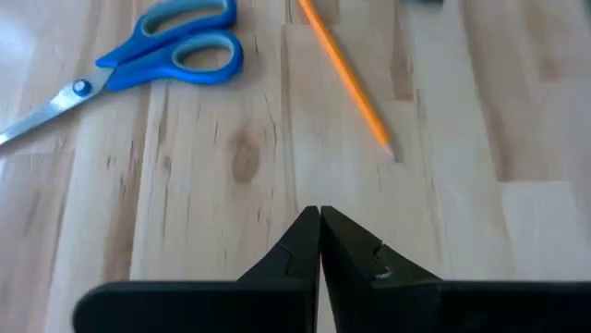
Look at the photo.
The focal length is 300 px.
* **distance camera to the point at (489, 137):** 0.196 metres
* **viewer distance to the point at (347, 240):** 0.078 metres
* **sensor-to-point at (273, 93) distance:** 0.201 metres
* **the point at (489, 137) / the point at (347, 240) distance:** 0.169 metres
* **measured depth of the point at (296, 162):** 0.190 metres
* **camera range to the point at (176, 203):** 0.182 metres
